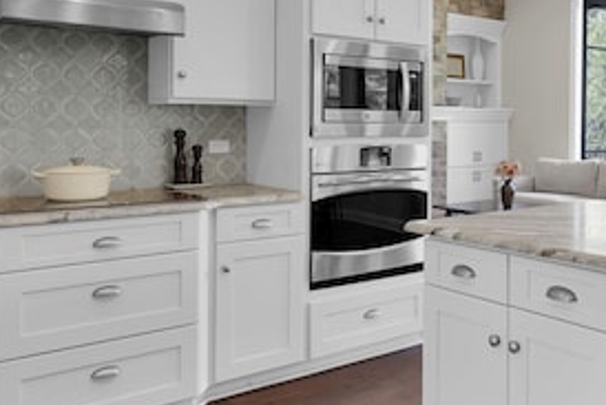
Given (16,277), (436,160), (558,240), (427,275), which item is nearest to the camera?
(558,240)

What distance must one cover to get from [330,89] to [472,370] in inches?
66.6

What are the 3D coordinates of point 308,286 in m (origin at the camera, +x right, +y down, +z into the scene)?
(0.05, 0.39, 3.40)

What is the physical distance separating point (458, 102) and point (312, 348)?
5205 millimetres

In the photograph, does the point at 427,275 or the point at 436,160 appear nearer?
the point at 427,275

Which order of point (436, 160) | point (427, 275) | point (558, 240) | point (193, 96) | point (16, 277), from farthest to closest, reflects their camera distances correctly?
point (436, 160)
point (193, 96)
point (16, 277)
point (427, 275)
point (558, 240)

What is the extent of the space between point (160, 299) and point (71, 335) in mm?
335

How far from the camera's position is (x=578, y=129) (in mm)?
7269

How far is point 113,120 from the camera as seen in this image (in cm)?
339

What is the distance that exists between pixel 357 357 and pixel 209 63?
1631mm

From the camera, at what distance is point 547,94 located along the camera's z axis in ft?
24.6

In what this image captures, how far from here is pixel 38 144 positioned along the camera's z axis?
3.23 meters

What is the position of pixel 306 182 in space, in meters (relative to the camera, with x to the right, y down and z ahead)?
(0.03, -0.10, 3.33)

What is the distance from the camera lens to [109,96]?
336cm

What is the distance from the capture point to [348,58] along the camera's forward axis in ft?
11.1

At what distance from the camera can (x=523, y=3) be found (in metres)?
7.74

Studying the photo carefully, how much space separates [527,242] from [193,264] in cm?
158

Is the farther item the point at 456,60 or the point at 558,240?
the point at 456,60

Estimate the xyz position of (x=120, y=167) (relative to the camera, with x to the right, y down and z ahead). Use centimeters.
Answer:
(-82, -18, 343)

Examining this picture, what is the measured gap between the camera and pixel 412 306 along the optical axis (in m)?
3.74

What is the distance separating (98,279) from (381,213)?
1385 mm

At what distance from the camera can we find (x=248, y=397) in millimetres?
3280

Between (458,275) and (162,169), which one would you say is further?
(162,169)
